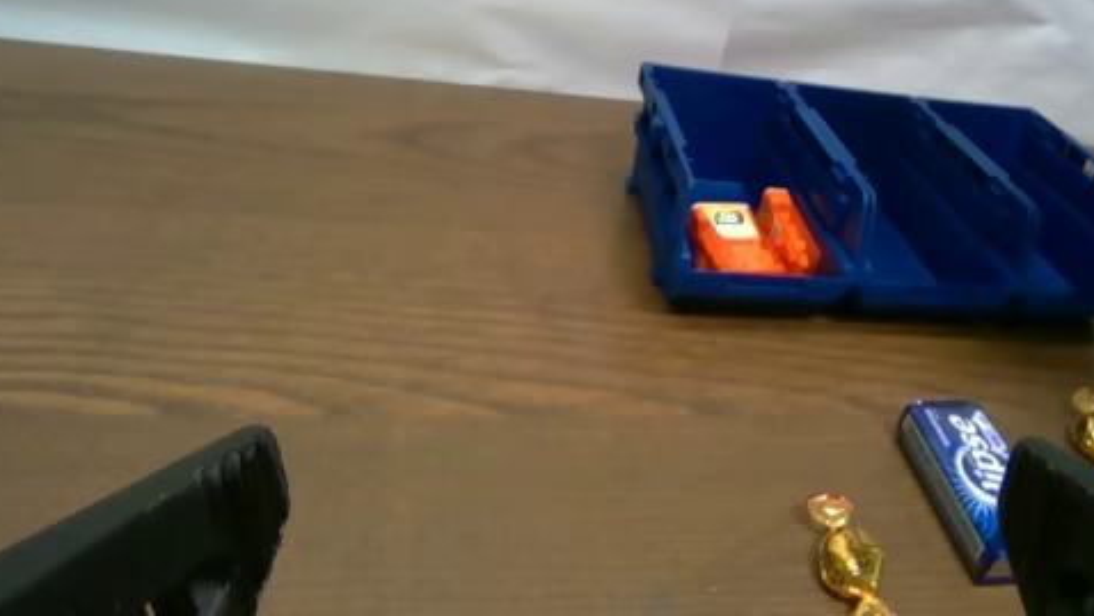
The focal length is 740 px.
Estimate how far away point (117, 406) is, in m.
0.290
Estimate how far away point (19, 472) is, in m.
0.260
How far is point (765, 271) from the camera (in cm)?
40.3
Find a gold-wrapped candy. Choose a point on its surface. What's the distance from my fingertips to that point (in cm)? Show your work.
Where the fingertips would meet: pixel (630, 480), depth ≈ 9.6 cm
Gold-wrapped candy: pixel (850, 555), depth ≈ 27.7 cm
Ahead = object depth − fingertip depth = 27.7 − 9.6 = 18.1 cm
Right of the fingertips ≈ 8.3 cm
Down from the fingertips ≈ 9.5 cm
Total distance = √(ahead² + right² + down²) = √(18.1² + 8.3² + 9.5²) = 22.1 cm
